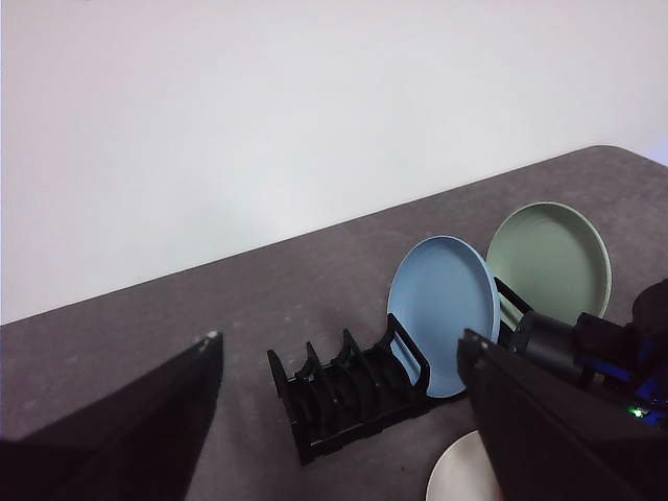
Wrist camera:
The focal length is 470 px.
<question>How much is the width of the green plate @ (548, 253), in millimeters?</question>
<answer>Looks like 178 mm.</answer>
